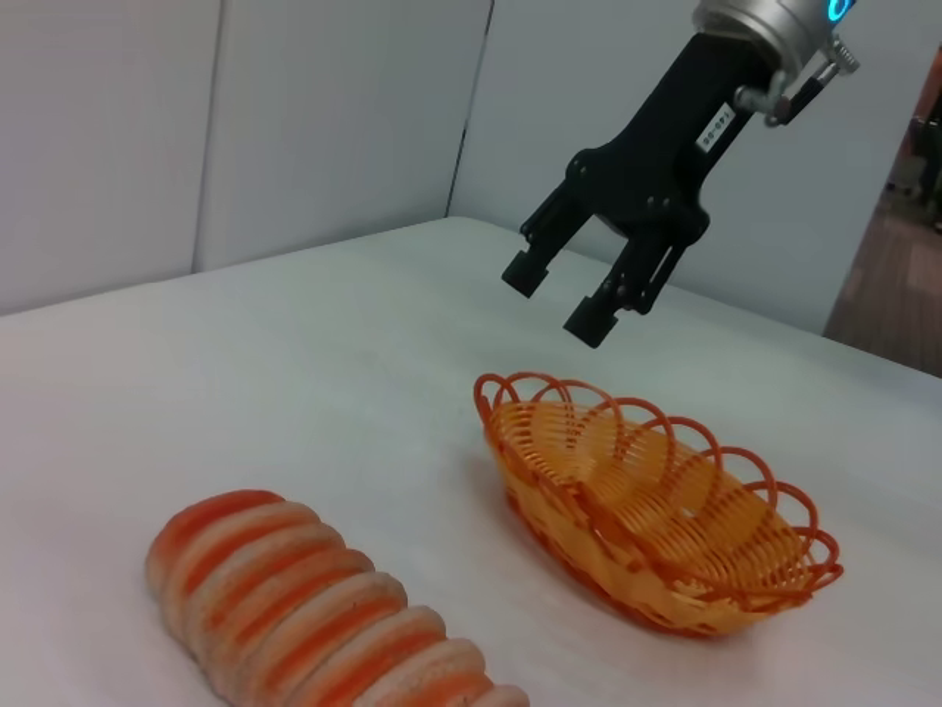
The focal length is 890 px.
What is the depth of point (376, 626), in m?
0.26
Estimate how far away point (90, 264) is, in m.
0.50
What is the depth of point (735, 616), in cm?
32.4
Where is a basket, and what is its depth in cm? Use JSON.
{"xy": [648, 510], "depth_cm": 41.1}
